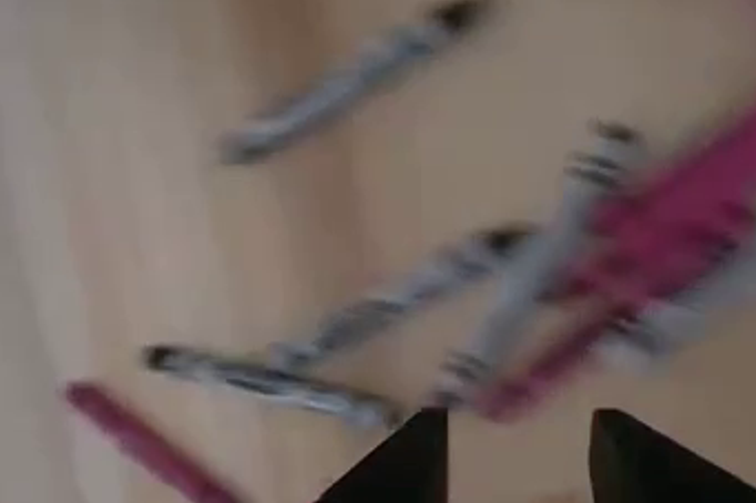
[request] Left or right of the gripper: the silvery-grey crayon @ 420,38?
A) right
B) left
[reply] B) left
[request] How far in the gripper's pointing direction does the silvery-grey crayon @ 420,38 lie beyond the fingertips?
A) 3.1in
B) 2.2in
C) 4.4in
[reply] C) 4.4in
